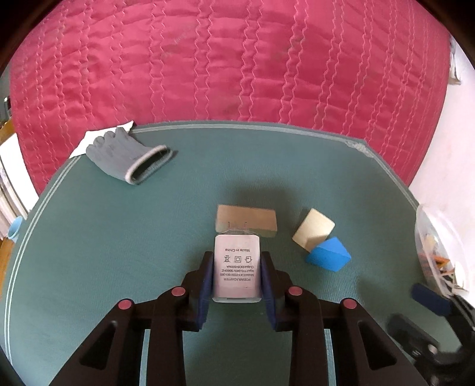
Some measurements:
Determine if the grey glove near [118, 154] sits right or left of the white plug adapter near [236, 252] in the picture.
Left

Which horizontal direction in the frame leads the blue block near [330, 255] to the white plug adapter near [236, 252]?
Left

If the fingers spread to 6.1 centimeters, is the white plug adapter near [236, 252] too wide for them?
No

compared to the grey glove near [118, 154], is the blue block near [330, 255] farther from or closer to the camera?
Closer

